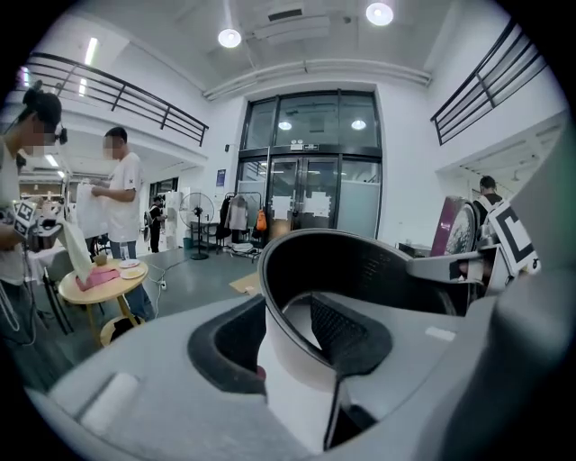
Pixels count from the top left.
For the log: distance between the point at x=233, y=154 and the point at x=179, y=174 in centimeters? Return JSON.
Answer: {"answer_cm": 236}
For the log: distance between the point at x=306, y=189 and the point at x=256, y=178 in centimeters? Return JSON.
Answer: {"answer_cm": 132}
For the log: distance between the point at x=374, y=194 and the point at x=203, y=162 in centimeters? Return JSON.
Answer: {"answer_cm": 444}
